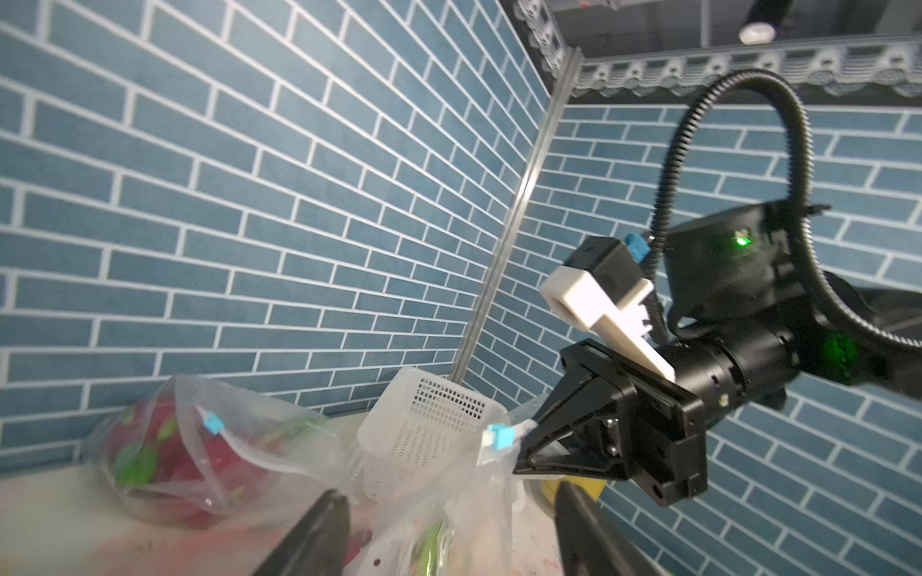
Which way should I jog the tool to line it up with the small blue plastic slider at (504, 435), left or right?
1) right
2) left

1)

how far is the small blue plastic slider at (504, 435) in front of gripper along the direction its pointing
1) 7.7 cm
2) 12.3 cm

1)

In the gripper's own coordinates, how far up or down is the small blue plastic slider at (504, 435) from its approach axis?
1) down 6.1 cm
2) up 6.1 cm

1)

